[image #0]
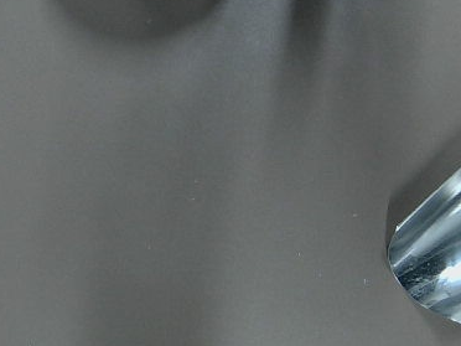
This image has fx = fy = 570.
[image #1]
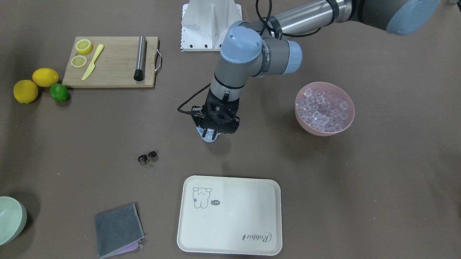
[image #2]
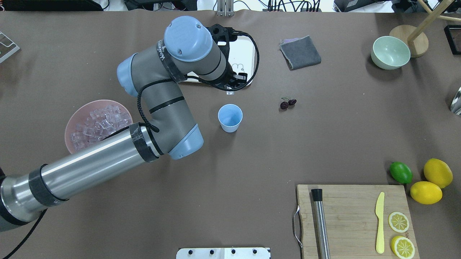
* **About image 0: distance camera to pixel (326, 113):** 0.39 m
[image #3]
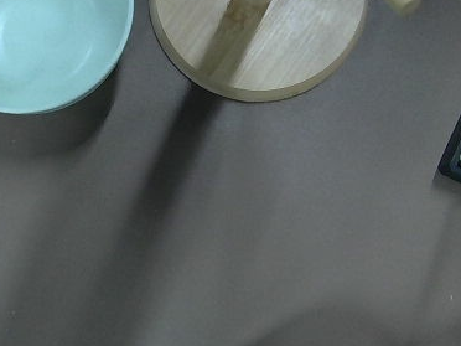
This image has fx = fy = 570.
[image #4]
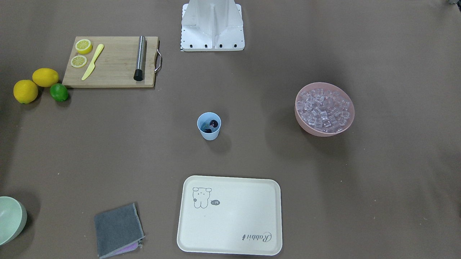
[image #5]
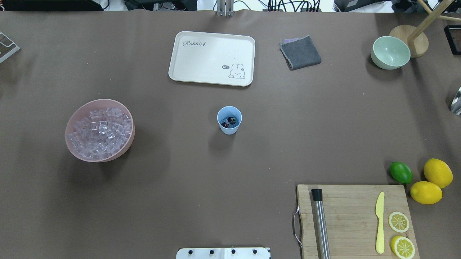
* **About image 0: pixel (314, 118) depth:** 0.39 m
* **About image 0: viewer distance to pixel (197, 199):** 0.38 m
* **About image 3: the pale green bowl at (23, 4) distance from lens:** 0.38 m
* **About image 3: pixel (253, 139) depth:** 0.39 m
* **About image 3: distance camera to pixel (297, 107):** 0.40 m
